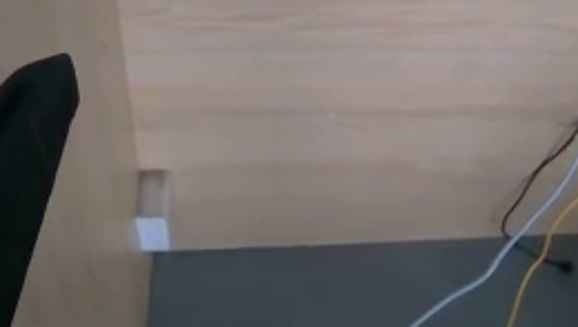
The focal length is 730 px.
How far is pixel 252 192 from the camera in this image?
3.581 ft

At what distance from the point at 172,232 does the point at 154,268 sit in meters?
0.065

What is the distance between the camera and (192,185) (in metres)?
1.064

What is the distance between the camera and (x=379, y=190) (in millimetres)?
1114

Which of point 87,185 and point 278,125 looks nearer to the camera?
point 87,185

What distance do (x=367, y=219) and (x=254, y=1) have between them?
47.3 cm

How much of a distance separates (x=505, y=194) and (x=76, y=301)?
0.760 m

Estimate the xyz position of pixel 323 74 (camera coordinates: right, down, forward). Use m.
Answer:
(0.043, -0.110, 0.918)

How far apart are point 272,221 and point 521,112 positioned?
409 mm

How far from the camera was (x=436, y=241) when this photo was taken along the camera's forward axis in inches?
47.70

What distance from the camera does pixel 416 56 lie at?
0.909 meters

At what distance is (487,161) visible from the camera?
1.086 m

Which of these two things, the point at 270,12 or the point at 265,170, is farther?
the point at 265,170

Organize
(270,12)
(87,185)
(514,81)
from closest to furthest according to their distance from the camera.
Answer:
(87,185)
(270,12)
(514,81)

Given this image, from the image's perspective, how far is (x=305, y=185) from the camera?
108.9cm

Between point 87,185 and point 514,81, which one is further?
point 514,81

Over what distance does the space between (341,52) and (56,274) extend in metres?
0.485

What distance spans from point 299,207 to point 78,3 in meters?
0.604

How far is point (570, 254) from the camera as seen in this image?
1.214 m

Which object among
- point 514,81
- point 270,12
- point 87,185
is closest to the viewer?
point 87,185

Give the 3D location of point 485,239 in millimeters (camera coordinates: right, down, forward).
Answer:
(328, 127, 1225)

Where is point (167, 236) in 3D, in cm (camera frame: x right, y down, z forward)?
(-16.6, 10.2, 102.2)

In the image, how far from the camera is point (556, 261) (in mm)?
1207
